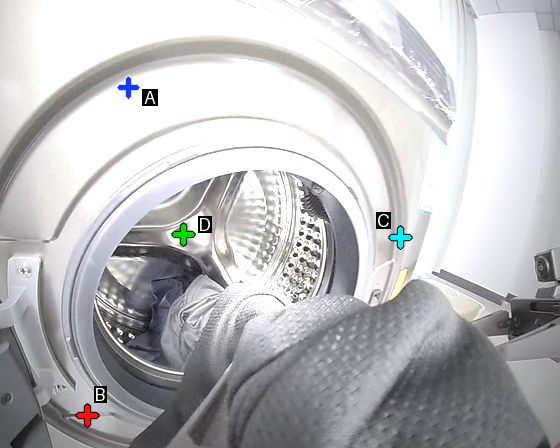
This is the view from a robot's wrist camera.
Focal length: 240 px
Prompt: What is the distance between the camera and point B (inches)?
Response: 5.4

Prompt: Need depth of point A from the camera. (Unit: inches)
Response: 4.4

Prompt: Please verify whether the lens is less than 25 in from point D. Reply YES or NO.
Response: YES

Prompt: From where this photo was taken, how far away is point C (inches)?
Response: 12.1

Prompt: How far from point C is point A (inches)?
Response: 13.3

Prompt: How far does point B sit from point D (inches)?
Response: 13.0

